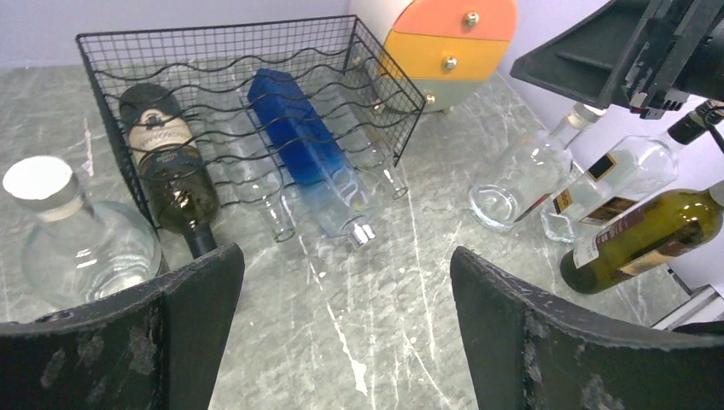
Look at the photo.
In a left-right flipped copy of this picture, which side would the blue bottle at pixel (x=320, y=168) be on relative to the wine bottle at pixel (x=172, y=171), right or left?
Left
To shove the wine bottle at pixel (x=172, y=171) toward the middle of the image, which side of it do you press on, right or left?
Left
